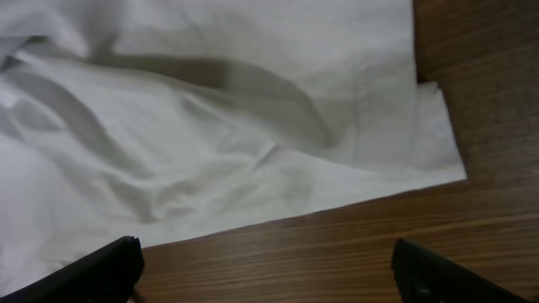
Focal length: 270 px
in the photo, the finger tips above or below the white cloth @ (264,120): below
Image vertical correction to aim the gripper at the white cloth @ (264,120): up
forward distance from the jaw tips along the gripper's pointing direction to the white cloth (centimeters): 8.1
